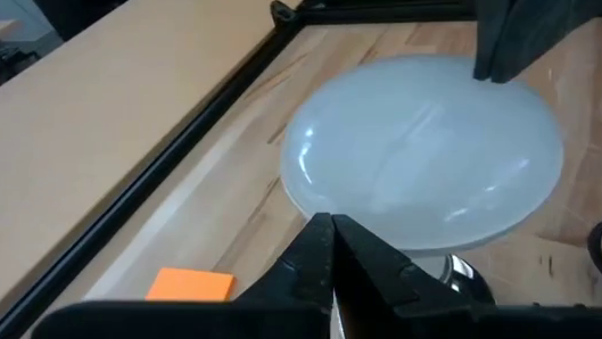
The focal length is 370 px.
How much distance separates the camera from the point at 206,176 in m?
0.399

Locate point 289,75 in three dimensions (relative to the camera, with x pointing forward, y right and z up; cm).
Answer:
(49.5, -1.6, 12.6)

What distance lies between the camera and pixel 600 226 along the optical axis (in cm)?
24.3

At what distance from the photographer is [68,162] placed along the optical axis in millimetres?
512

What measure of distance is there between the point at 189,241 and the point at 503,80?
0.297 meters

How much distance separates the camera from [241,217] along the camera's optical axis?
0.343 metres

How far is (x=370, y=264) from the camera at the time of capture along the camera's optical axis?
0.237 ft

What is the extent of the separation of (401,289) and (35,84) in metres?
0.987

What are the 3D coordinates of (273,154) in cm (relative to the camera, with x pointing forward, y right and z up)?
(39.3, -3.0, 1.6)

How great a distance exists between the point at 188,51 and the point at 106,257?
42.9cm

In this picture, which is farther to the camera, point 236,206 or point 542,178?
point 236,206

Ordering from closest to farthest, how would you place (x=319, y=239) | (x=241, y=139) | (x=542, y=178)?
1. (x=319, y=239)
2. (x=542, y=178)
3. (x=241, y=139)

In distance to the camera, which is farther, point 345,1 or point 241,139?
point 345,1

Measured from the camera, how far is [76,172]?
48.9cm

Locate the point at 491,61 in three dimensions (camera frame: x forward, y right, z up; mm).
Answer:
(116, 59, 33)

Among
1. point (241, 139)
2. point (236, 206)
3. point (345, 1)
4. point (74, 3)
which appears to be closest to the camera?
point (236, 206)

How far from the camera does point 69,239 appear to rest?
0.397 m

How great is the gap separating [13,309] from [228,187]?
223mm

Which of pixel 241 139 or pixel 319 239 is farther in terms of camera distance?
pixel 241 139

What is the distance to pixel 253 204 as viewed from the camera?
352 millimetres

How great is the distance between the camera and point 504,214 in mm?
102

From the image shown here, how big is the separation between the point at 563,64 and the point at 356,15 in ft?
0.899

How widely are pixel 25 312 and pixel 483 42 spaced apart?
404 millimetres
